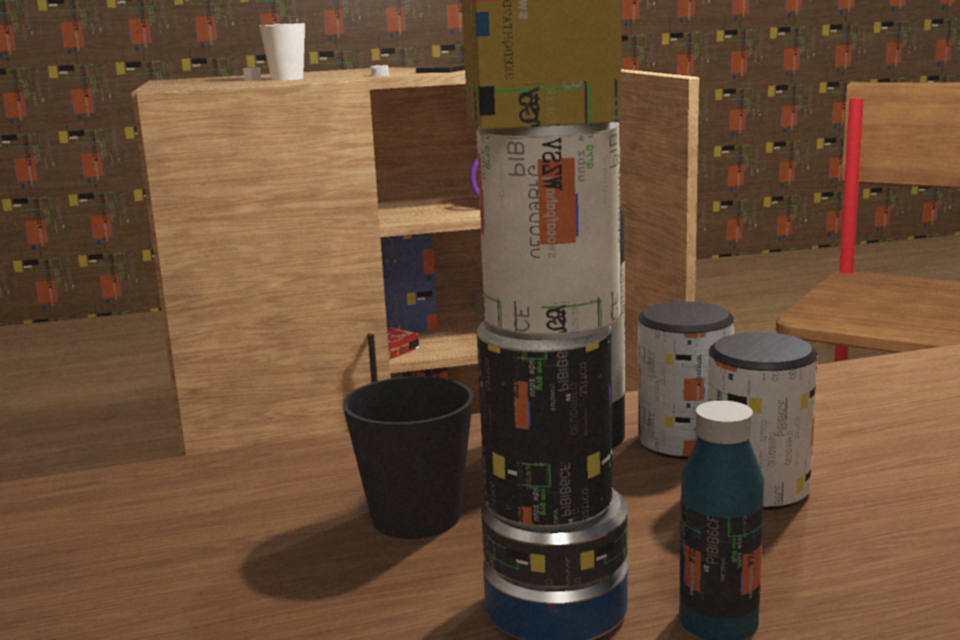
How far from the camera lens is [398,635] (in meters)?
0.608

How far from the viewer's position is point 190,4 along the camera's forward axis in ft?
11.748

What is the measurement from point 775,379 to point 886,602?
0.517 ft

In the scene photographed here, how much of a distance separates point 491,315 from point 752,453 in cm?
16.2

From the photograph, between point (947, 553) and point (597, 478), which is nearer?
point (597, 478)

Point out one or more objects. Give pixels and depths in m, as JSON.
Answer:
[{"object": "bottle", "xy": [721, 526], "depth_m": 0.567}]

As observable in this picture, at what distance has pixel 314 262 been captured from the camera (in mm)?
1633

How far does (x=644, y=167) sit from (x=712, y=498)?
98.5 cm

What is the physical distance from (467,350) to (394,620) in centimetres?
115.7

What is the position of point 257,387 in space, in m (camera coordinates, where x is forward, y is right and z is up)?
(1.671, -0.355, -0.108)

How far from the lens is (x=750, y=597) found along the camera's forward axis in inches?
22.99

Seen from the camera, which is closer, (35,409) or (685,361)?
(685,361)

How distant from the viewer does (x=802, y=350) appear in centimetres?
72.2

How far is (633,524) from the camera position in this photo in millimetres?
723

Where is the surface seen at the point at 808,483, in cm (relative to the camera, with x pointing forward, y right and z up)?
(74.1, 23.3, -11.6)

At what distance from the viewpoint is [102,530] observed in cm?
74.8

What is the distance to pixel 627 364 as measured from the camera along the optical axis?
1.635 m

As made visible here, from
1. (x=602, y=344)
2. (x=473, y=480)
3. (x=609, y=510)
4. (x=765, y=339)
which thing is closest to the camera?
(x=602, y=344)
